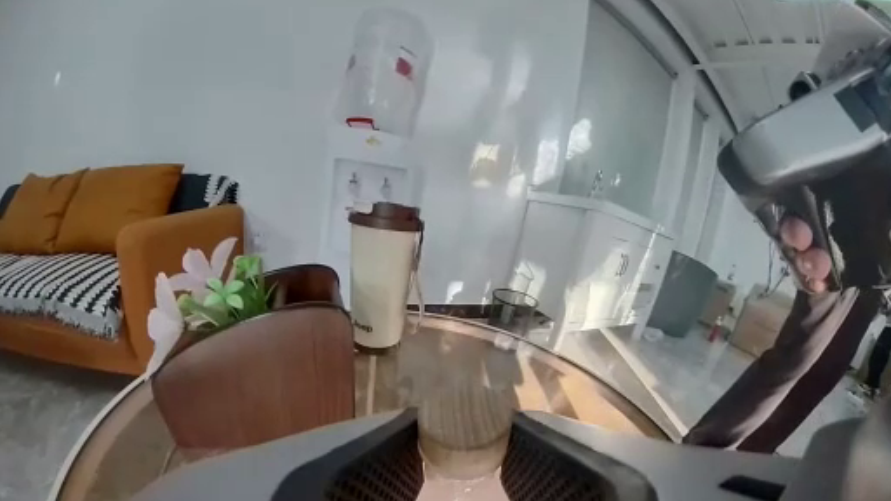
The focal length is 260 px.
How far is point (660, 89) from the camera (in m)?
1.835
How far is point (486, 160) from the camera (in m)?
1.281
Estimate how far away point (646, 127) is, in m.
1.882
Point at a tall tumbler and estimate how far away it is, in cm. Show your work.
Pixel: (387, 275)
Edge pixels: (350, 275), (413, 275)
Span in pixels = 413 - 350 = 63 px
Real span ≈ 7.5 cm
Distance = focal length · real span / span in pixels = 260 · 7.5 / 63 = 31.0 cm
